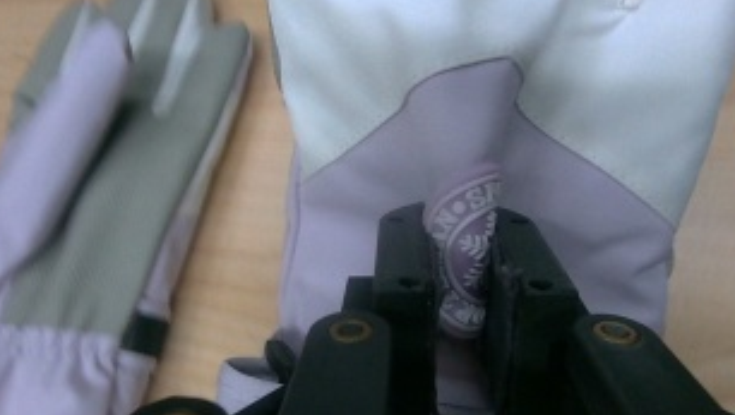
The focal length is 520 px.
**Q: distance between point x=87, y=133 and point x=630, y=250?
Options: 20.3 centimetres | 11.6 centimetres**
20.3 centimetres

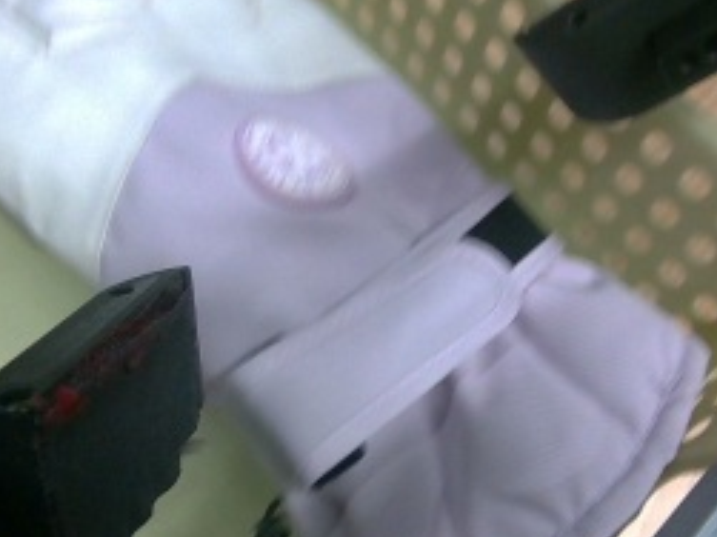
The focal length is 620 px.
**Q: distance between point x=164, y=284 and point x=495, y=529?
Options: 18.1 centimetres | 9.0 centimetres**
9.0 centimetres

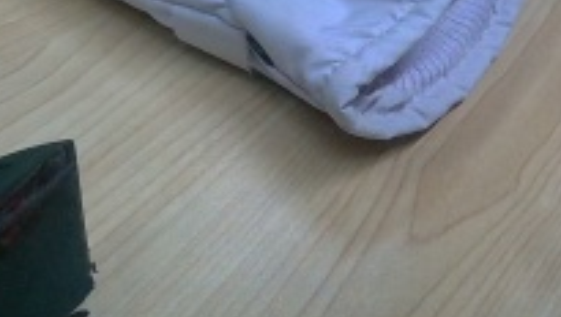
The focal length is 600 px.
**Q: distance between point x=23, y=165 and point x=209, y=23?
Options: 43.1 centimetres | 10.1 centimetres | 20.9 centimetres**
10.1 centimetres

